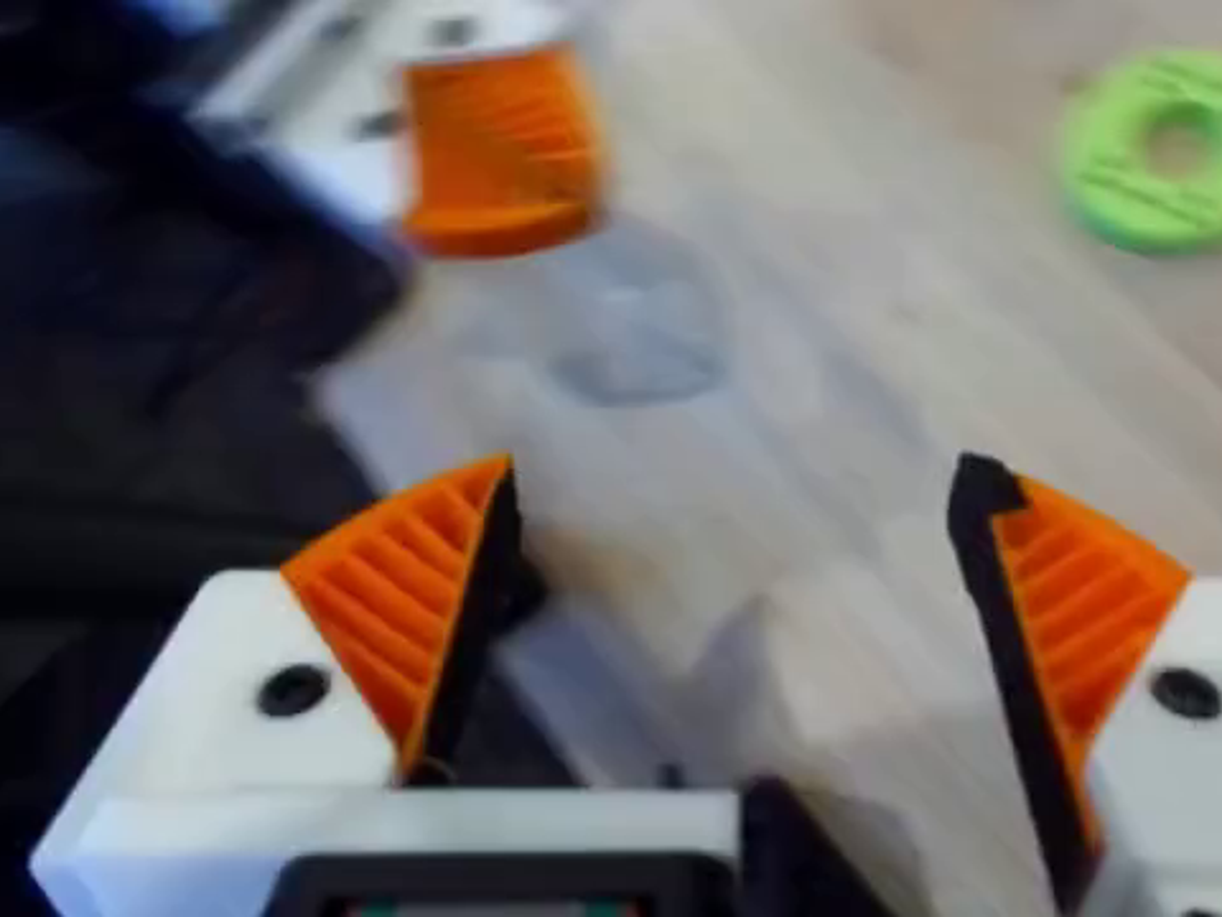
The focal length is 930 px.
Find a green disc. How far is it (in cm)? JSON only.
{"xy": [1197, 90], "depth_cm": 39.2}
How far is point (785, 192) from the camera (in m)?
0.445
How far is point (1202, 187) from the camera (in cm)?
38.4
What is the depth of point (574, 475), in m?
0.442
